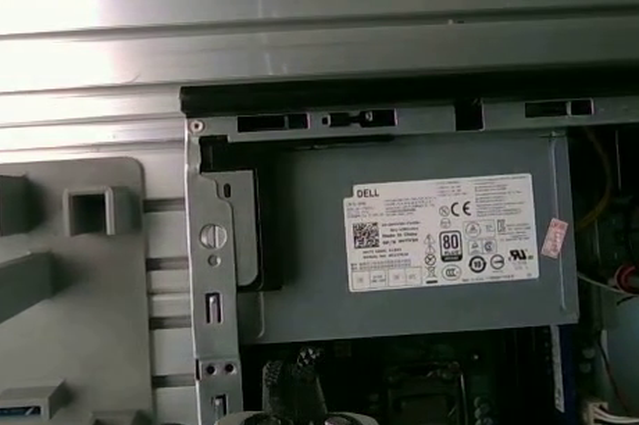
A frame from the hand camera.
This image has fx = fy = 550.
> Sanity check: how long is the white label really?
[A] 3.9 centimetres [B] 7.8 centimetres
[B] 7.8 centimetres
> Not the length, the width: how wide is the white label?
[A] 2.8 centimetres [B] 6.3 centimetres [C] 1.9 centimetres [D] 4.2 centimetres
[D] 4.2 centimetres
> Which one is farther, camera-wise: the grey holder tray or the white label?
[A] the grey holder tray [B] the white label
[A] the grey holder tray
